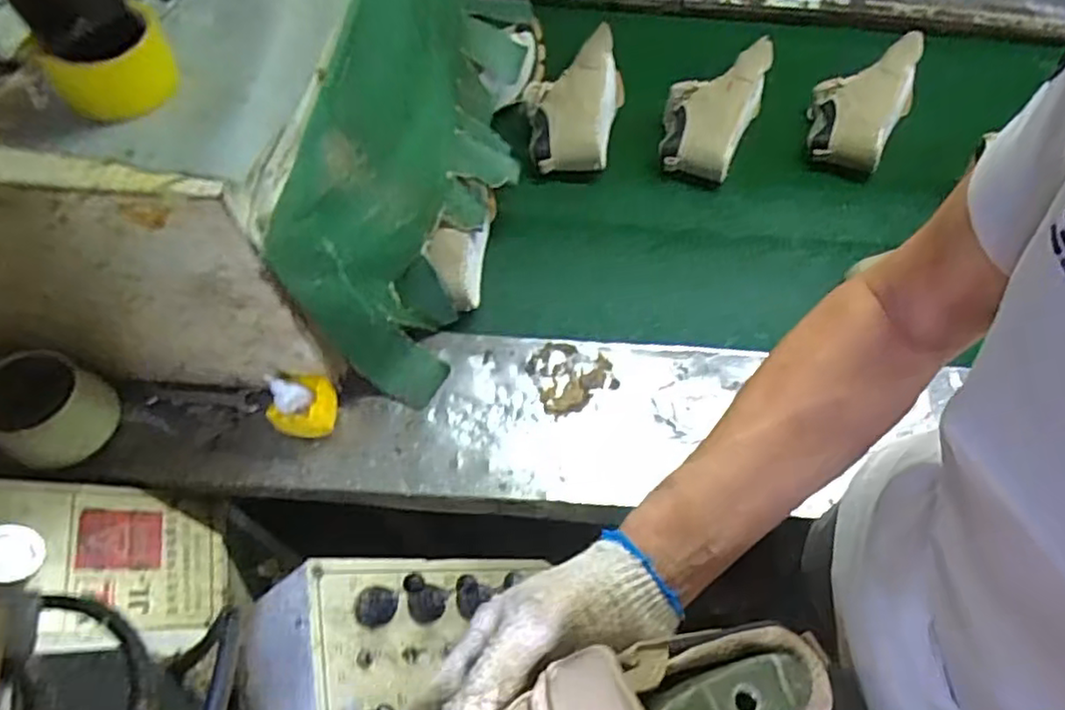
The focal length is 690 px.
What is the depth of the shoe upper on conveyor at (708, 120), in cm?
111.2
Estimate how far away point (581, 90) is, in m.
1.08
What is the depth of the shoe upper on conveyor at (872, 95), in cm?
114.0
